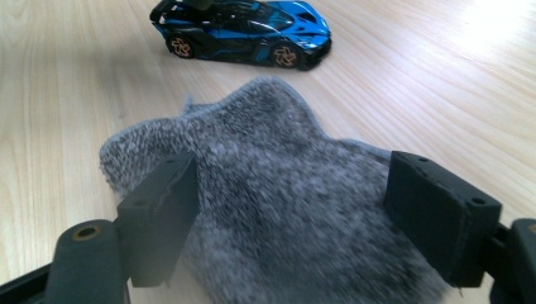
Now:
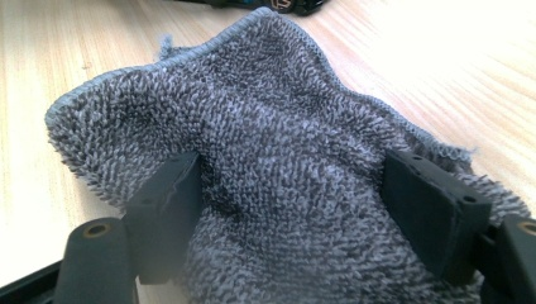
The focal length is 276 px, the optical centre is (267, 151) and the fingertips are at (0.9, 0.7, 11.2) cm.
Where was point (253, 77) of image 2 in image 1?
[251, 128]
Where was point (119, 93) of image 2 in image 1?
[150, 129]
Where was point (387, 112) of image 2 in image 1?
[361, 154]
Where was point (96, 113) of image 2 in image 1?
[132, 144]
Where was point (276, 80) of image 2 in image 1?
[269, 130]
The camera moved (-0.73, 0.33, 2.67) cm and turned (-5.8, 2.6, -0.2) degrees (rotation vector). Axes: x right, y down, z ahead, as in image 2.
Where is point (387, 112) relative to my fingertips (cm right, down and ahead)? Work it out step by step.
Match in image 1: (361, 154)
Lens distortion: small
With the camera's turn undone = (361, 154) rotated by (5.8, -2.6, 0.2) degrees = (348, 126)
Shift in x = 348 − 387 = -39 px
Pixels from centre = 348 − 267 = 81 px
Depth = (focal length × move right − pixels from centre × move ahead) ÷ shift = (276 × (-0.73) − 81 × 2.67) ÷ (-39) = (-201.48 − 216.27) ÷ (-39) = -417.75 ÷ (-39) = 10.7 cm
Right of the camera = (x − centre x) × depth ÷ focal length = (387 − 267) × 10.7 ÷ 276 = 4.7 cm
Down from the camera = (y − centre y) × depth ÷ focal length = (112 − 151) × 10.7 ÷ 276 = -1.5 cm
From the fingertips = (right, down, depth) − fingertips = (4.7, -1.5, 10.7) − (0.9, 0.7, 11.2) = (3.8, -2.2, -0.5) cm
If I closed now, would that point be between the fingertips? no
